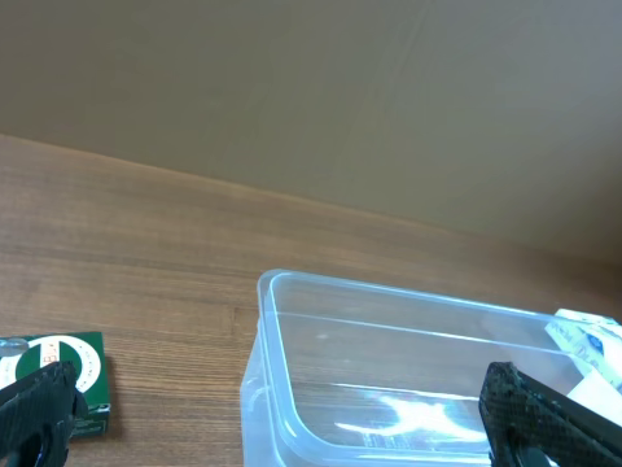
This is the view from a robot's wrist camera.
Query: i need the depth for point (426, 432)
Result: 13.1 in
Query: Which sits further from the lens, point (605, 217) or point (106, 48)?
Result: Point (605, 217)
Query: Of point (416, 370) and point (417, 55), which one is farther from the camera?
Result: Point (417, 55)
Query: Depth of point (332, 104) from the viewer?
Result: 22.4 in
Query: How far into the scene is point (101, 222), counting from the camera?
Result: 16.6 in
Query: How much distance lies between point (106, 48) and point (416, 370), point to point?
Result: 19.0 in
